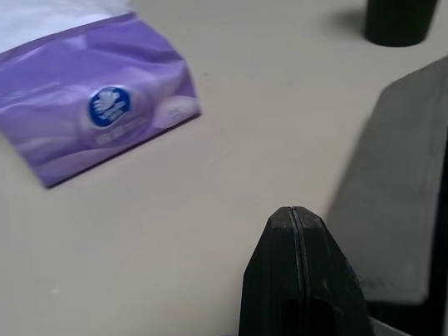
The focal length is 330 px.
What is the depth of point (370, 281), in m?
0.110
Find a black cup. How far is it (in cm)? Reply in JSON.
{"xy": [401, 6], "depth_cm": 28.8}
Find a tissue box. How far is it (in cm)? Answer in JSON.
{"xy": [86, 92], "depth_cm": 17.9}
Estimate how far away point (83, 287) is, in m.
0.155
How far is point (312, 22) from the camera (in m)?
0.373
